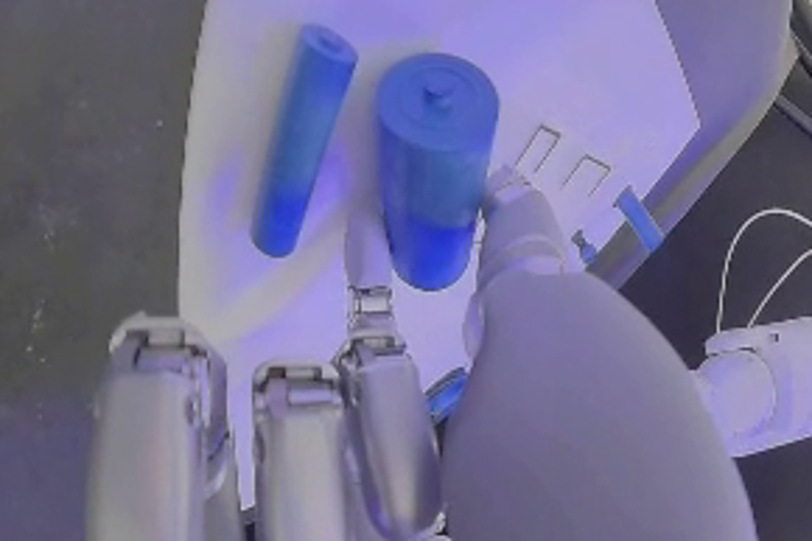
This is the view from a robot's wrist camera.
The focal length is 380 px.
At full length, the blue cylinder at (x=323, y=63) measures close to 48 mm.
From where the picture was taken, the blue cylinder at (x=323, y=63) is about 70 mm away.
